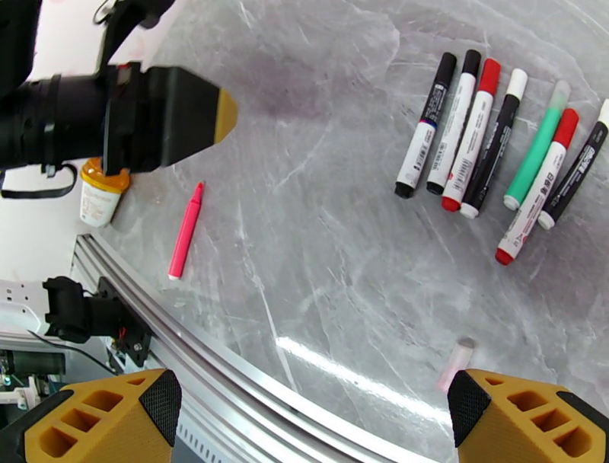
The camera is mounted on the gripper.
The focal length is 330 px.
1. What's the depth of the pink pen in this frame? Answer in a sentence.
The picture puts the pink pen at a depth of 369 mm.
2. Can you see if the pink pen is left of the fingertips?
yes
